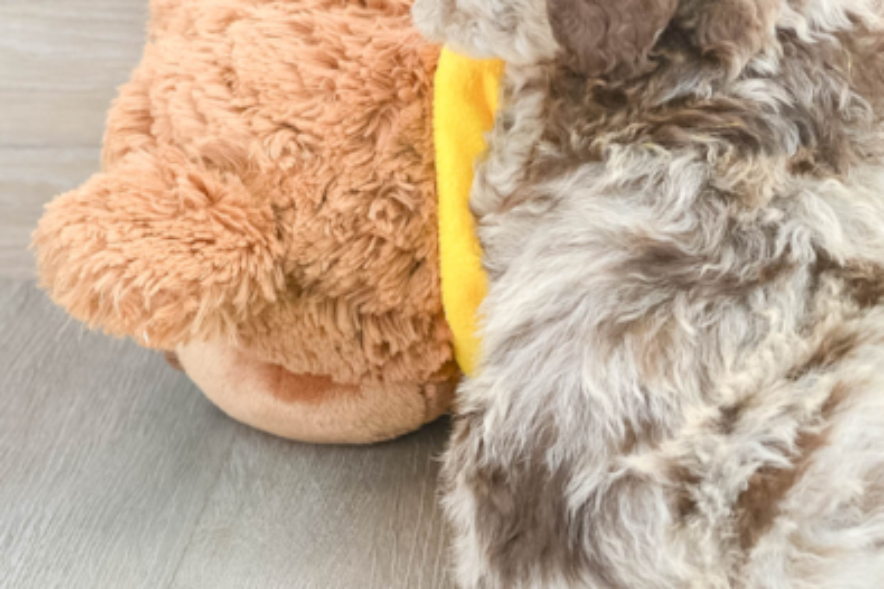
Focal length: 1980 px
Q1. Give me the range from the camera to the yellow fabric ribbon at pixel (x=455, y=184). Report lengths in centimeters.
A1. 58.3 cm

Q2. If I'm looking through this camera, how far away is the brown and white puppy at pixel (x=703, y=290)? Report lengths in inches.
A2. 21.4 in

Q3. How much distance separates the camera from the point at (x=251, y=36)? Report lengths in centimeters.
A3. 61.1 cm

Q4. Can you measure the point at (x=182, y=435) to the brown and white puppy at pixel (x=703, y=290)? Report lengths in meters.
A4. 0.242 m

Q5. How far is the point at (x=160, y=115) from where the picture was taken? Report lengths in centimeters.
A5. 60.9 cm

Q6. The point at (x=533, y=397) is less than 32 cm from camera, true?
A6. no

